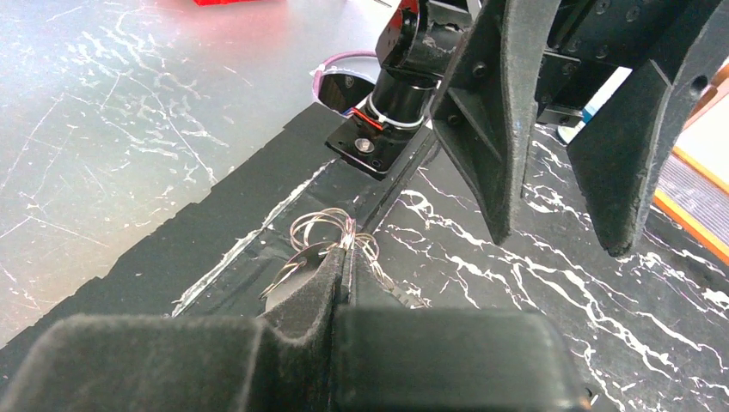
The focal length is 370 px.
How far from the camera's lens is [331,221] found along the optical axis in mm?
315

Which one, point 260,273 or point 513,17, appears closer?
point 513,17

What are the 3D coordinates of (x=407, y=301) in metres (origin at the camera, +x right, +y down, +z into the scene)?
(0.032, 0.070, 0.285)

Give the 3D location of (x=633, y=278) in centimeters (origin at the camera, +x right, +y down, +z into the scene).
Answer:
(27.7, 7.1, 38.1)

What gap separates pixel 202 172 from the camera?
305 mm

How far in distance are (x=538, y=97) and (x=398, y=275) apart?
0.166 meters

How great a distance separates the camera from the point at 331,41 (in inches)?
20.20

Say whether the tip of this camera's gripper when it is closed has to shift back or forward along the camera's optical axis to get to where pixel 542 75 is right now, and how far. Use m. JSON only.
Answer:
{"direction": "forward", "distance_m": 0.035}

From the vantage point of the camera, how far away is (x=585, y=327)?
12.61 inches

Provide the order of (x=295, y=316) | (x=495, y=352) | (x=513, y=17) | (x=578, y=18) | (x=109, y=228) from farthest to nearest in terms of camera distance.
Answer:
(x=109, y=228) > (x=578, y=18) > (x=513, y=17) > (x=295, y=316) > (x=495, y=352)

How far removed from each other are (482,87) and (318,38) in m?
0.393

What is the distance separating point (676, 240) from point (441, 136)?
0.434 metres

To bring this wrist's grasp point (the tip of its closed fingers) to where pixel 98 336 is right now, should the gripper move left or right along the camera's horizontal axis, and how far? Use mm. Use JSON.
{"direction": "left", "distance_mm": 16}

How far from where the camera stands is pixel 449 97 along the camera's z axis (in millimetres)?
187

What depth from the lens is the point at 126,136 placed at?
30.7cm

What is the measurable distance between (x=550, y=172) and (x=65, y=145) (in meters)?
0.496

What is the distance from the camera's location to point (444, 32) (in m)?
0.318

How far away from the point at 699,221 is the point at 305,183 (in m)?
0.492

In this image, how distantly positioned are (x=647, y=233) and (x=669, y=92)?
0.362m

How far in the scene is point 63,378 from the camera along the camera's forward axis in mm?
30

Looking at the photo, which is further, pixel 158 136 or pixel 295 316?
pixel 158 136

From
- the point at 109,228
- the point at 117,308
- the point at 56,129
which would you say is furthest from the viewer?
the point at 56,129

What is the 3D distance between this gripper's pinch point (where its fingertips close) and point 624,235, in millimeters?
127

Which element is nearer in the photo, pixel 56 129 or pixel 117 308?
pixel 117 308

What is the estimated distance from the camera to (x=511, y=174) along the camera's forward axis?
0.504ft

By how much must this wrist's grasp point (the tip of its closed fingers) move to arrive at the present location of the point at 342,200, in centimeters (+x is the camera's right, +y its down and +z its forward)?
(-1.2, -2.6, 18.6)

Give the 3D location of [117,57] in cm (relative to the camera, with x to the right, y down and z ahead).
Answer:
(-24.7, -15.1, 36.7)
